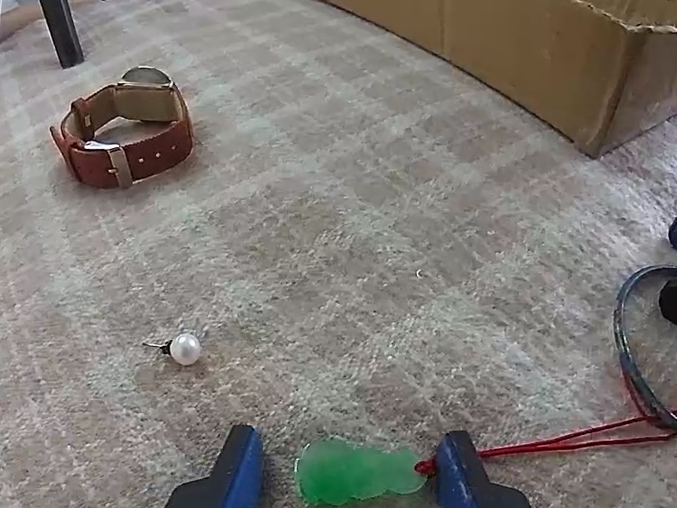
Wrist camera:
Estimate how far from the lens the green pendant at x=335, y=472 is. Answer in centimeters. About 11.7 centimeters from the camera.
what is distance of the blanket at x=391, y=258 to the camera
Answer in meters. The blanket at x=391, y=258 sits about 0.159 meters away.
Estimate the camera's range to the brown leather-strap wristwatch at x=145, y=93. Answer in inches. It's roughly 7.8 inches from the lens.
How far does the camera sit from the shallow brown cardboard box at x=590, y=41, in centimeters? Estimated at 16.6 centimeters.
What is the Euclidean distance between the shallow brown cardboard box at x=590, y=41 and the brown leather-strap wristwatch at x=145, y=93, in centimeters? About 18.8 centimeters apart.
